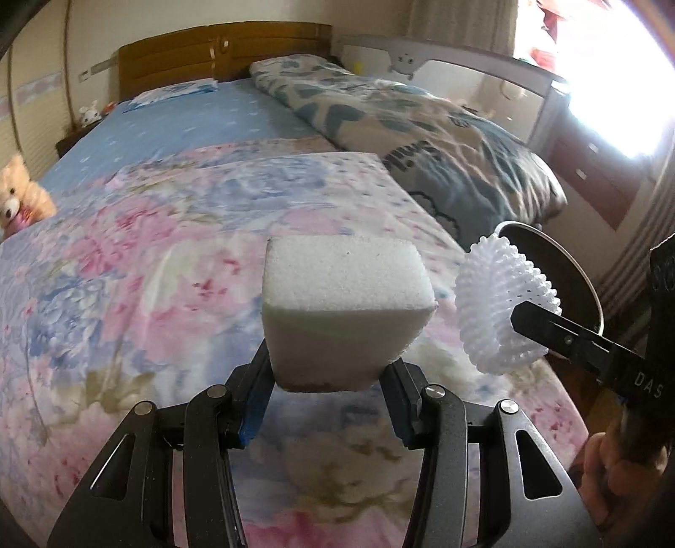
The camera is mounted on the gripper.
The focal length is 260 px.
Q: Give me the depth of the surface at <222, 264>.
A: 0.21m
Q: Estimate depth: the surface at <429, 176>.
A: 0.42m
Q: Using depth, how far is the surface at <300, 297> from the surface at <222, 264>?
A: 0.17m
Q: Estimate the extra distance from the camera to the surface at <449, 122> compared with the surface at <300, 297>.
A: 0.47m
